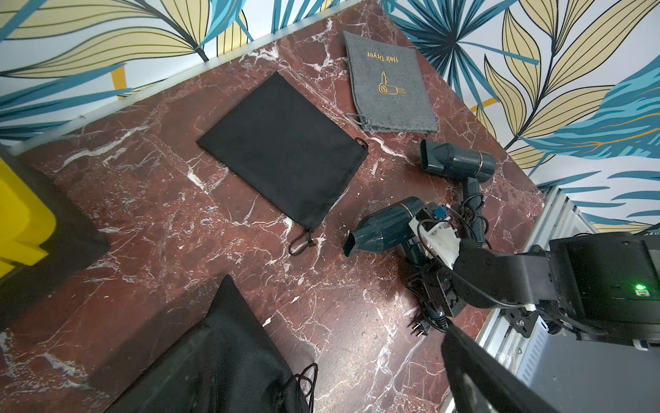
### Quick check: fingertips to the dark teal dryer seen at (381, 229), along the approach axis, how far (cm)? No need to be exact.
26

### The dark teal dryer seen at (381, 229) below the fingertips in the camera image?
no

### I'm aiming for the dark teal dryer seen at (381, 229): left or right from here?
right

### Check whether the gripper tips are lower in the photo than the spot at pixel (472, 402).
no

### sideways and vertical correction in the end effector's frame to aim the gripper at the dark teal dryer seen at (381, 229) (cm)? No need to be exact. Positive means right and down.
[9, 12]

